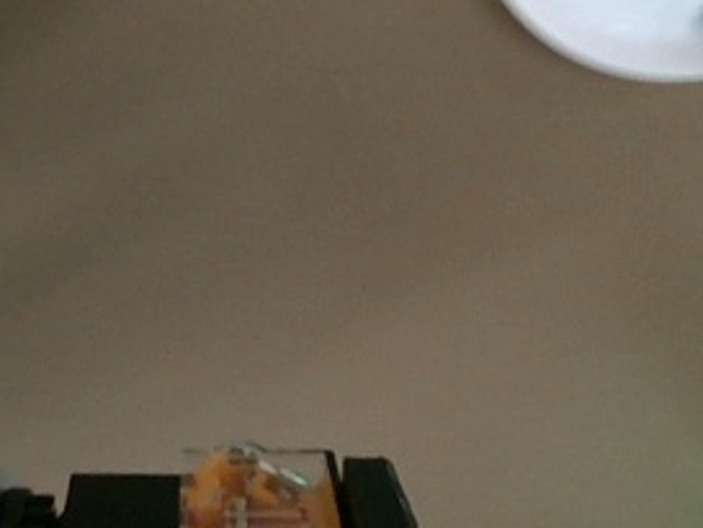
the spot at pixel (464, 325) camera depth (inches) = 18.6
estimated depth of the spot at pixel (166, 227) (inches) = 16.4
depth at the spot at pixel (637, 312) (inches) = 19.0
depth separation the spot at pixel (318, 11) to the spot at pixel (619, 454) (inches) = 6.1
depth difference (the spot at pixel (382, 423) farther than the spot at pixel (323, 207)) (inches) = 2.9
3D distance between the spot at pixel (323, 207) and the spot at pixel (464, 325) (inches) = 3.6
the spot at pixel (166, 227) to the spot at pixel (382, 423) dist (inches) = 5.9
